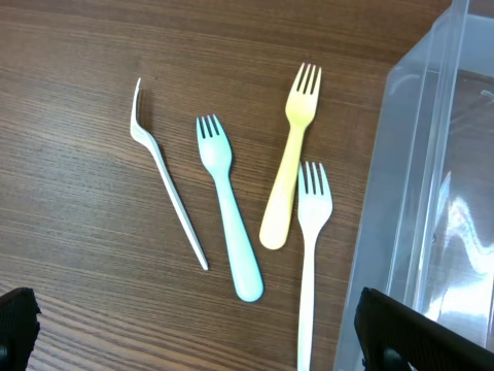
(1) After rotating the image a quarter turn to the right, would the blue fork @ column 212, row 138 sit below or above the thin white fork @ column 315, row 199? Return JSON.
Solution: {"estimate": "above"}
(2) If I tell someone standing where the camera is to look right of the thin white fork @ column 315, row 199 to find the blue fork @ column 212, row 138, is that correct advice? Return JSON.
Solution: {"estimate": "no"}
(3) Viewing this photo on a small screen that starts at the top and scrolls down, which of the yellow fork @ column 304, row 96 or the thin white fork @ column 315, row 199 comes into view first? Return JSON.
Solution: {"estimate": "the yellow fork"}
